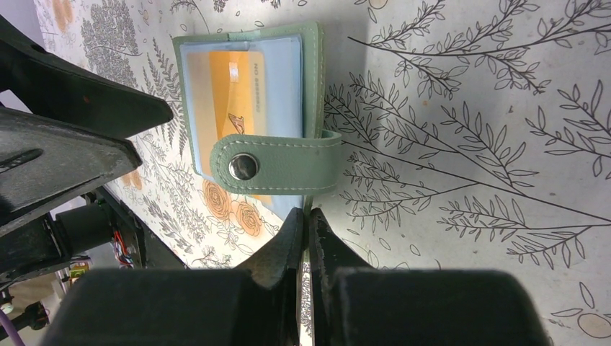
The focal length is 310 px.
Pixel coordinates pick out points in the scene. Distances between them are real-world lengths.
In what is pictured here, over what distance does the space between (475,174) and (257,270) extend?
91 mm

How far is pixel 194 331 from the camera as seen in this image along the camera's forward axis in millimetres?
30

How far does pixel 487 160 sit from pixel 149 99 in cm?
18.3

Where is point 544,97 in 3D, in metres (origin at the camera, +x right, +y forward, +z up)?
(0.076, 0.099, 0.025)

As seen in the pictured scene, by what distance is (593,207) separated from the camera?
0.098m

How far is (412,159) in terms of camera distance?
0.134m

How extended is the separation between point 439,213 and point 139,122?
18.0 cm

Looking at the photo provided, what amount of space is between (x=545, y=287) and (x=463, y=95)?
0.077m

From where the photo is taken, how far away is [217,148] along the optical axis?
4.07 inches

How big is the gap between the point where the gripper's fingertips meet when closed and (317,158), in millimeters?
47

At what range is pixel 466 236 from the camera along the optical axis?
12.7 centimetres

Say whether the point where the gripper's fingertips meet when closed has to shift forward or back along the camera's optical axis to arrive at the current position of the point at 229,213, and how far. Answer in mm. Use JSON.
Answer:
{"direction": "forward", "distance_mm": 99}

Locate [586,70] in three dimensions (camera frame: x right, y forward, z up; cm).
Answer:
(8.2, 9.1, 3.1)

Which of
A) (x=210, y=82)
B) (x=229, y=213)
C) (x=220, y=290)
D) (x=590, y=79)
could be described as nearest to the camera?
(x=220, y=290)

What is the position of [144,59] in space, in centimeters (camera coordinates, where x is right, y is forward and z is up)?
(-14.5, 27.3, 10.3)

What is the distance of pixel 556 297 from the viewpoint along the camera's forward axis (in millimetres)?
112

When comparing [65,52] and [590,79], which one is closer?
[590,79]

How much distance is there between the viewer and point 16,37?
0.174m

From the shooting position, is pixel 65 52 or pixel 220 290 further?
pixel 65 52

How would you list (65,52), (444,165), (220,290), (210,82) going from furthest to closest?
(65,52)
(210,82)
(444,165)
(220,290)

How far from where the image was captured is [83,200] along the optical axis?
0.509m

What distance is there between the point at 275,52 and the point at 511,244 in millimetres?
121

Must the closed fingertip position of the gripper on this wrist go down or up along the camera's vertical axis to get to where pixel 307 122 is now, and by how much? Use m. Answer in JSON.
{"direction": "up", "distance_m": 0.040}

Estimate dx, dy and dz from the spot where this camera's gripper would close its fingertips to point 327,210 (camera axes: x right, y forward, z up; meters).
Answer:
(0.011, 0.026, -0.001)

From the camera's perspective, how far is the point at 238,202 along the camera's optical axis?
0.771 feet

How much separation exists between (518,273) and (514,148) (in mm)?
49
